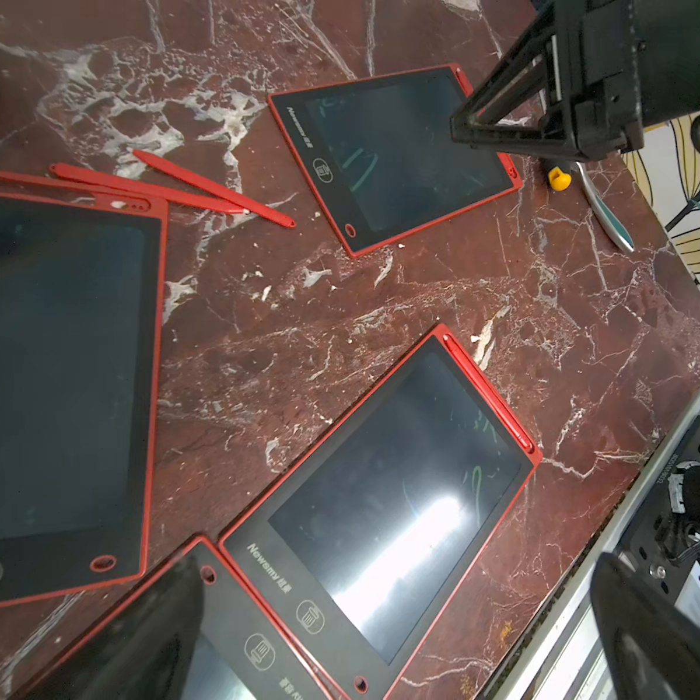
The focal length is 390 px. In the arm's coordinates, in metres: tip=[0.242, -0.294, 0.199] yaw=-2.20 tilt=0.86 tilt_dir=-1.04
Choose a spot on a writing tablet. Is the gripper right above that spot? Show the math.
Writing tablet: pixel (2, 287)
Where the gripper would land: (277, 514)
Offset right in the image ≈ -0.163 m
Offset up in the image ≈ 0.118 m
Image right, in the arm's axes = (cos(yaw), sin(yaw)) = (cos(-2.20), sin(-2.20)) = (-0.589, -0.808)
Image up, in the arm's axes = (-sin(yaw), cos(yaw)) = (0.808, -0.589)
Move = offset right · image right + offset up · image up = -0.163 · (-0.589, -0.808) + 0.118 · (0.808, -0.589) = (0.191, 0.062) m
Target = tip + move = (0.242, -0.294) + (0.191, 0.062) = (0.433, -0.232) m
Distance to move = √(0.191² + 0.062²) = 0.201 m
Lined up (within 0.02 m)? 0.201 ≥ 0.02, so no
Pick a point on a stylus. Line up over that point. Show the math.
Stylus: pixel (154, 161)
Where the gripper would land: (277, 514)
Offset right in the image ≈ -0.102 m
Offset up in the image ≈ 0.219 m
Image right, in the arm's axes = (cos(yaw), sin(yaw)) = (cos(-2.20), sin(-2.20)) = (-0.589, -0.808)
Image up, in the arm's axes = (-sin(yaw), cos(yaw)) = (0.808, -0.589)
Move = offset right · image right + offset up · image up = -0.102 · (-0.589, -0.808) + 0.219 · (0.808, -0.589) = (0.237, -0.047) m
Target = tip + move = (0.242, -0.294) + (0.237, -0.047) = (0.479, -0.341) m
Distance to move = √(0.237² + (-0.047)²) = 0.242 m
Lined up already (within 0.02 m)? 0.242 ≥ 0.02, so no
